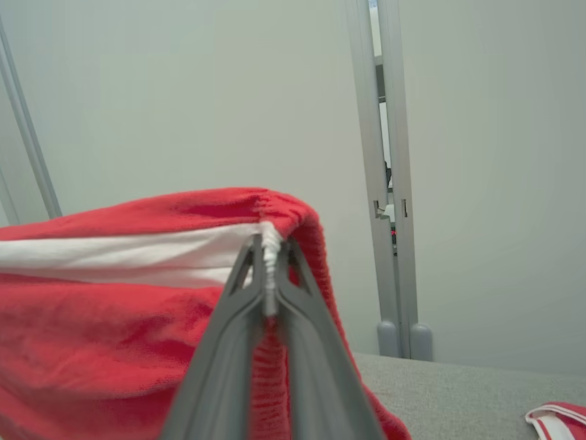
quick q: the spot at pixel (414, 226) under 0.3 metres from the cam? No.
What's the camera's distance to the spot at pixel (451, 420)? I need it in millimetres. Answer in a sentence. Seen from the camera, the spot at pixel (451, 420) lies at a depth of 338 millimetres.
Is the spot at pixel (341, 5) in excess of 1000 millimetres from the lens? No.
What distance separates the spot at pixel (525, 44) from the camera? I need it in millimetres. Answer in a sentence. The distance between the lens and the spot at pixel (525, 44) is 502 millimetres.
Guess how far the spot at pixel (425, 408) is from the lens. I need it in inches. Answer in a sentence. Seen from the camera, the spot at pixel (425, 408) lies at a depth of 14.0 inches.
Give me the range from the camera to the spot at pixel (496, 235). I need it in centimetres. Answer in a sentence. The estimated depth of the spot at pixel (496, 235) from the camera is 58.6 centimetres.
